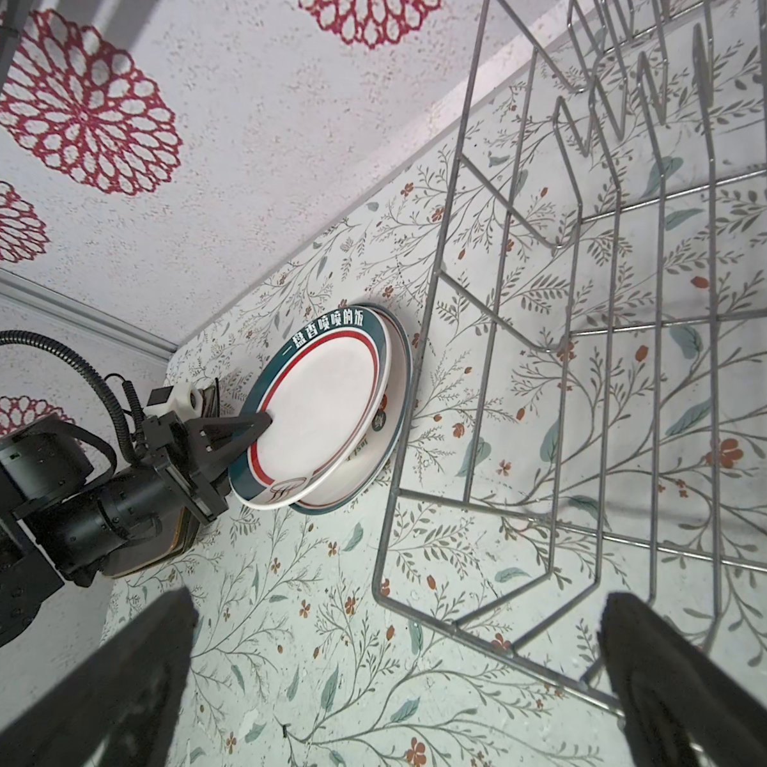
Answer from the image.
1. Measure the sideways offset of the dish rack at [675, 75] from the jaws. (in mm) Count right as positive.
208
2. Measure the sideways offset of the round teal-rimmed plate at [322, 381] from the jaws. (in mm) Positive means right.
-75
3. How far ahead, along the approach direction, is the round teal-rimmed plate at [322, 381] from the gripper fingers in mm?
325
4. What advance is still needed to bring the fingertips level with the dish rack at [675, 75] in mm?
313
